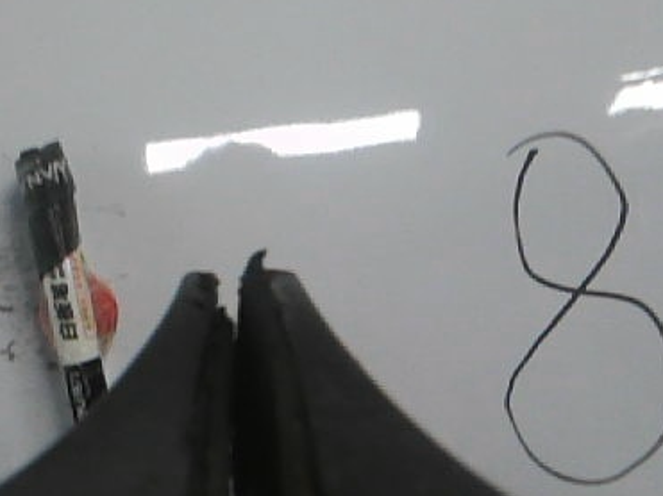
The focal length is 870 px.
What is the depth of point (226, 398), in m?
0.104
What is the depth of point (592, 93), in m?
0.394
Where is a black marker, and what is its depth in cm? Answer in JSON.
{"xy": [41, 166], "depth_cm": 32.5}
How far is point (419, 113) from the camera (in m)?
0.381
